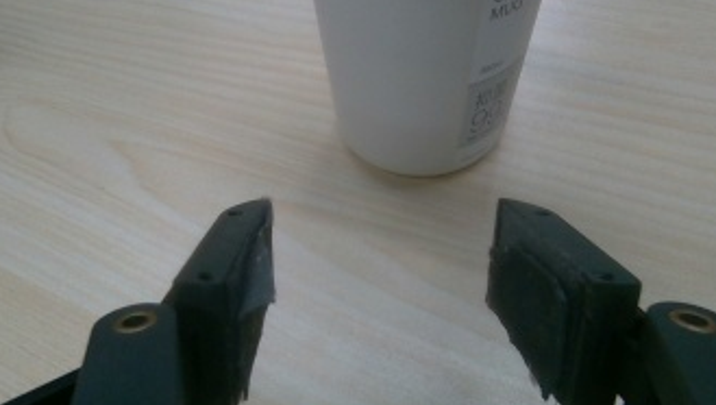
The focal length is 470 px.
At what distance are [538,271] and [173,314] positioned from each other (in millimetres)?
60

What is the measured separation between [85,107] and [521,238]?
0.228m

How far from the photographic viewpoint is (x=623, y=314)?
0.072 meters

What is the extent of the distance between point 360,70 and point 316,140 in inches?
2.30

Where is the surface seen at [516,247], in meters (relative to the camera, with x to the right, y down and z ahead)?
(0.030, 0.008, 0.091)

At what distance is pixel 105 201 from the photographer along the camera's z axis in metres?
0.197

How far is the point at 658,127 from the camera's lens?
0.197 metres

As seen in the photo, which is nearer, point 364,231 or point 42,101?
point 364,231

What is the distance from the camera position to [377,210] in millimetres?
184

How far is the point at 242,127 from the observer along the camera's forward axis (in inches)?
8.52

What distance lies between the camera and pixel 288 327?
159mm

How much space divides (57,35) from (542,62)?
0.895ft

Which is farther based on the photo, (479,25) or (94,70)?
(94,70)

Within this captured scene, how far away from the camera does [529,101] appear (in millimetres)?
212

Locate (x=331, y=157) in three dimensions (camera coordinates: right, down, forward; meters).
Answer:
(-0.011, -0.019, 0.202)

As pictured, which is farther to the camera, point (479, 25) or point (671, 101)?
point (671, 101)

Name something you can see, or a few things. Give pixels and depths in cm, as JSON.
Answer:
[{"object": "mug", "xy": [423, 48], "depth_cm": 13.7}]

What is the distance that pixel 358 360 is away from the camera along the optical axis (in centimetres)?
15.1
